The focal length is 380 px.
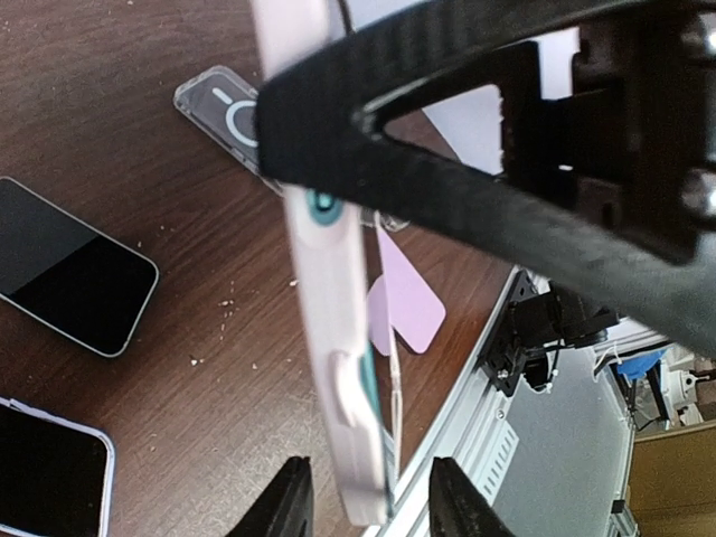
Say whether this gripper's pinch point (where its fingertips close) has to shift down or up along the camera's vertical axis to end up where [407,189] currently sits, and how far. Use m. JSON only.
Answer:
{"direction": "up", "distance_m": 0.065}

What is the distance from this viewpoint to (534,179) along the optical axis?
0.121 m

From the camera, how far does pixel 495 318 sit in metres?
0.457

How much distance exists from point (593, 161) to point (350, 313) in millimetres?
85

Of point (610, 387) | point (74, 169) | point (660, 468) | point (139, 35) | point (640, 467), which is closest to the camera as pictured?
point (74, 169)

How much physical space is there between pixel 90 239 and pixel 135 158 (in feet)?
0.263

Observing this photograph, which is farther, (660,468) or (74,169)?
(660,468)

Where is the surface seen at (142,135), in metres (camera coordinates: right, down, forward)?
(-0.182, -0.116, 0.252)

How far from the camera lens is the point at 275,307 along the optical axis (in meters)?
0.281

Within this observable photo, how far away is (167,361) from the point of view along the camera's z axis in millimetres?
218

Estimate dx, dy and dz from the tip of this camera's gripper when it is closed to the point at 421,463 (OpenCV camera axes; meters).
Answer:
(0.047, 0.113, 0.218)

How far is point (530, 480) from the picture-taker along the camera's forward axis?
1.302ft

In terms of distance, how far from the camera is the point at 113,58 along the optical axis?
24.9 centimetres

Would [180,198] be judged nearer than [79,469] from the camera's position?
No

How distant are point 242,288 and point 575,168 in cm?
23.2

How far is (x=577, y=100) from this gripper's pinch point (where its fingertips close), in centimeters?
12.6

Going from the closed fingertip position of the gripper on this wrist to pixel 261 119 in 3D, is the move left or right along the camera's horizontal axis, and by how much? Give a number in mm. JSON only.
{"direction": "left", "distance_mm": 17}

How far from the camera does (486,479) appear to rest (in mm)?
352

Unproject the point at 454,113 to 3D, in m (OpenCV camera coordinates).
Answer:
(0.134, -0.257, 0.534)

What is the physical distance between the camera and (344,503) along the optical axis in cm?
8.3

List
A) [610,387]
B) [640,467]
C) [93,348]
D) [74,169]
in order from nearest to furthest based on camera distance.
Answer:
1. [93,348]
2. [74,169]
3. [610,387]
4. [640,467]

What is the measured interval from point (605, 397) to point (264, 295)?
0.684 m

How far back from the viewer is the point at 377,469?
0.075m

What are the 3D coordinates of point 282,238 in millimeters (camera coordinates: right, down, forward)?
(-71, -34, 305)

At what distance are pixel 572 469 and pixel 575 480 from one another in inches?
0.87

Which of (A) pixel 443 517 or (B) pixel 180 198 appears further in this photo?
(B) pixel 180 198

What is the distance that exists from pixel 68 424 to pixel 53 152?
0.192m
